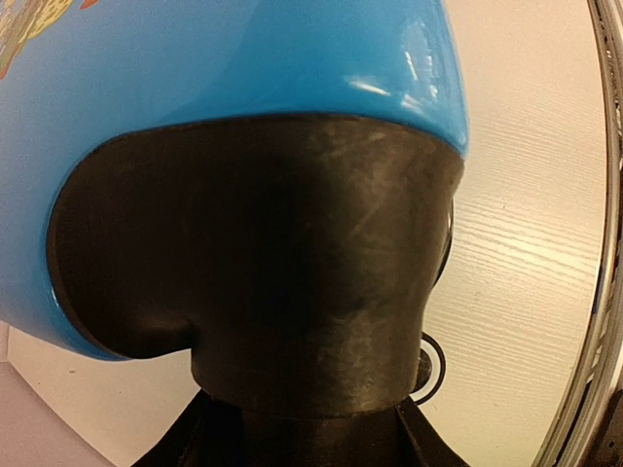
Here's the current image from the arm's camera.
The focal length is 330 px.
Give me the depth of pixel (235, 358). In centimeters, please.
6.2 centimeters.
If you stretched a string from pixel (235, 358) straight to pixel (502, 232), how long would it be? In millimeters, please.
249 millimeters.
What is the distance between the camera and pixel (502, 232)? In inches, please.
9.3 inches.
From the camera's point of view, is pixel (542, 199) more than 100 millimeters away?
Yep.
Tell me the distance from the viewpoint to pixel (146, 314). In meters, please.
0.068 meters.
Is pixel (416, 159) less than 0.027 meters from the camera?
Nope.
